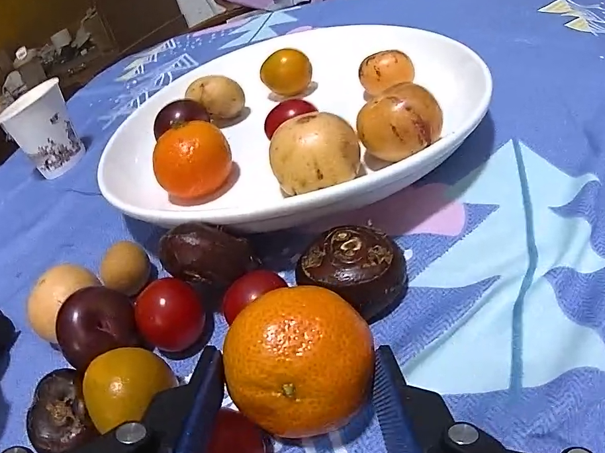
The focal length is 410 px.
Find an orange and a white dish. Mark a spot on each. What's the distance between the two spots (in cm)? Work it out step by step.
Orange: pixel (298, 350), depth ≈ 10.6 cm
White dish: pixel (449, 69), depth ≈ 24.0 cm
Gap across the image ≈ 18.0 cm
Depth gap = 24.0 - 10.6 = 13.4 cm
Distance = √(gap across the image² + depth gap²) = √(18.0² + 13.4²) = 22.4 cm
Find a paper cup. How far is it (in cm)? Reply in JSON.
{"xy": [37, 120], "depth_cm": 30.0}
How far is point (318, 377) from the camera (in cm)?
10.4
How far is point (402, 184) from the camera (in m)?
0.170
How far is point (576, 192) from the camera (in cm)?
16.6
